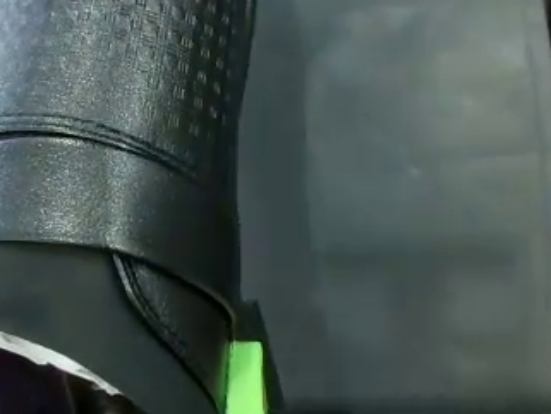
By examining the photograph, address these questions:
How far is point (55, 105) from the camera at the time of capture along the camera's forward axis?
4.17 inches

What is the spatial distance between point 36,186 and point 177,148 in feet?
0.090

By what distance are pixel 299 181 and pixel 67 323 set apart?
0.180 meters

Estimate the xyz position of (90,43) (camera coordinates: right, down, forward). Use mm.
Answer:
(-34, -31, 110)

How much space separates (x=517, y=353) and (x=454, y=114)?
4.04 inches

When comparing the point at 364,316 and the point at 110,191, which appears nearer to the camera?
the point at 110,191

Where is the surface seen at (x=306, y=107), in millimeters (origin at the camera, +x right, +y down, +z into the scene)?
(14, -43, 266)

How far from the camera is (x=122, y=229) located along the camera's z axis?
104 mm

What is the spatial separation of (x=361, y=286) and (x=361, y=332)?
0.020 metres

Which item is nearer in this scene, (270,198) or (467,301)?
(467,301)

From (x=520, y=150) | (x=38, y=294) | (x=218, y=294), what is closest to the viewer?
(x=38, y=294)

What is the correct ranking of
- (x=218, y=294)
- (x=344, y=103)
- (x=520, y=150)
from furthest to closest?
(x=344, y=103), (x=520, y=150), (x=218, y=294)

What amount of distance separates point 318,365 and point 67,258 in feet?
0.618

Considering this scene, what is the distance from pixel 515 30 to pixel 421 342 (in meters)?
0.136

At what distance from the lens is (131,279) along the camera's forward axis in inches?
4.08

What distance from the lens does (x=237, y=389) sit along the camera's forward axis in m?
0.125

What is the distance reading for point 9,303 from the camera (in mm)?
95

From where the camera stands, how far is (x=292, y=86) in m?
0.267

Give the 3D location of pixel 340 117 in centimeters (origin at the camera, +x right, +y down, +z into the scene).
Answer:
(2.8, -3.8, 26.2)

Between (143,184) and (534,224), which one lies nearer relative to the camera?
(143,184)

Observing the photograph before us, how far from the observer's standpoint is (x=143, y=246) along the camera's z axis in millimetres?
105

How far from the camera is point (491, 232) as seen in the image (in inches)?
9.69

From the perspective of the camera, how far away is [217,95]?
0.412 ft
